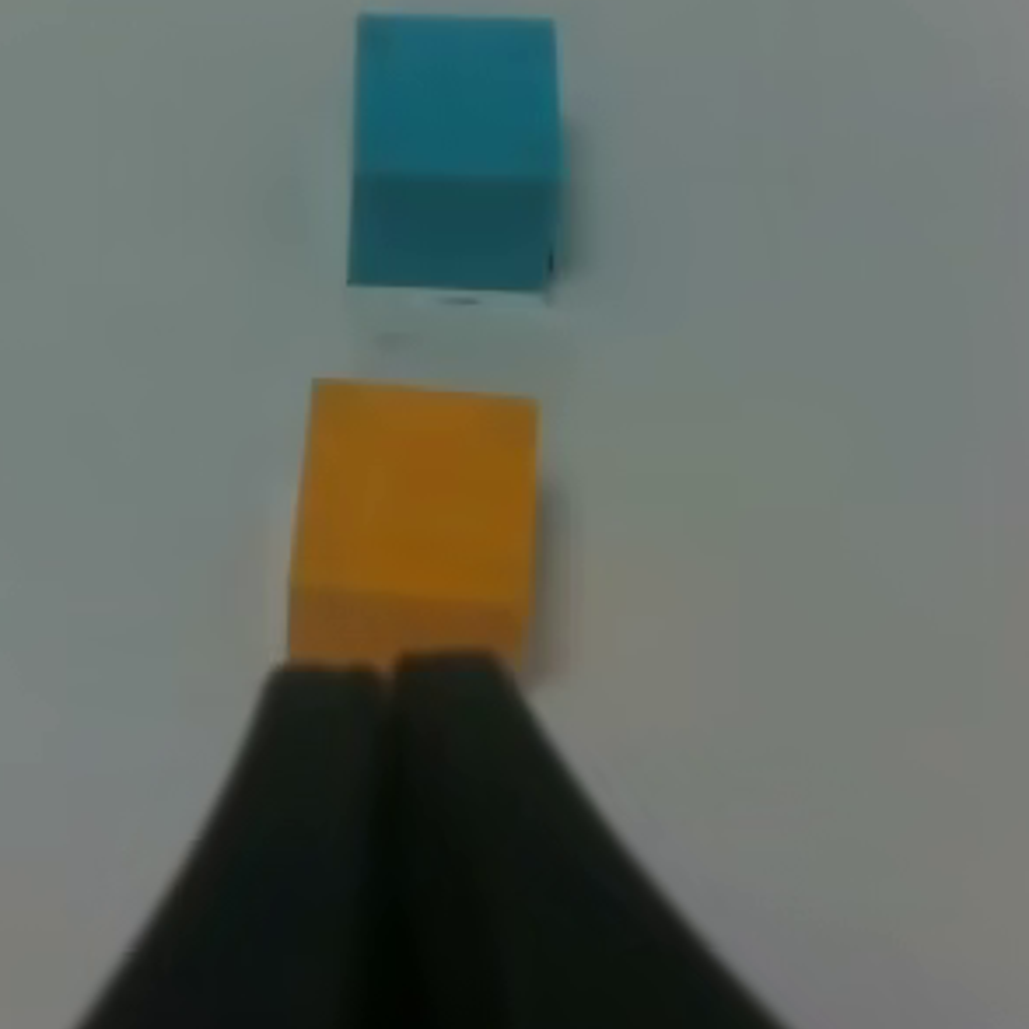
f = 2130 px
<question>i wonder if the blue cube at [456, 134] is wider than 8.9 centimeters</question>
<answer>No.</answer>
<question>What's the 3D distance the orange cube at [421, 512] to the blue cube at [456, 134]?</question>
<answer>They're about 8.2 centimeters apart.</answer>
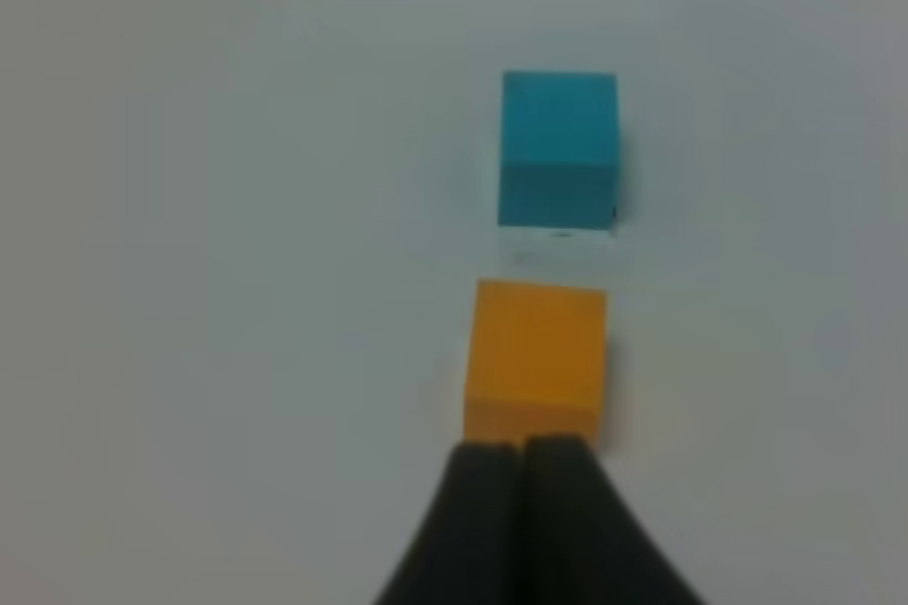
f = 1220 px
<question>i wonder if the loose light blue cube at [558, 147] is wider than 9.8 centimeters</question>
<answer>No.</answer>
<question>What's the 3D distance the loose light blue cube at [558, 147] to the loose orange cube at [536, 359]?</question>
<answer>They're about 8.0 centimeters apart.</answer>
